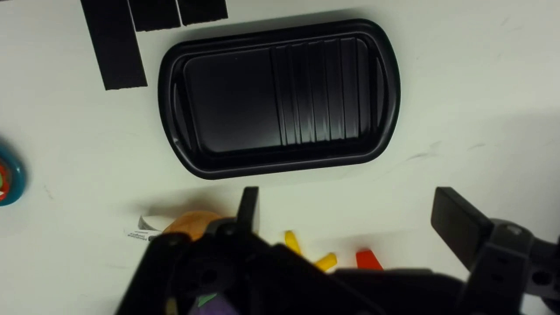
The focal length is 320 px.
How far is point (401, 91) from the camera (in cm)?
36.5
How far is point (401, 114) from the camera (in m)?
0.37
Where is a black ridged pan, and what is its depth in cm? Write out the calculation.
Position in the image: (280, 169)
Opposite edges: (160, 117), (400, 85)
Span in the image = sqrt((400 - 160)^2 + (117 - 85)^2) = 242 px
Real span: about 25.8 cm
Distance = focal length * real span / span in the image = 320 * 25.8 / 242 = 34.1 cm
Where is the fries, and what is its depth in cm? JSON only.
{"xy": [326, 262], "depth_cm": 43.9}
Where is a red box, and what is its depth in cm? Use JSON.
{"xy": [367, 260], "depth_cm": 42.6}
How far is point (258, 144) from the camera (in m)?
0.39
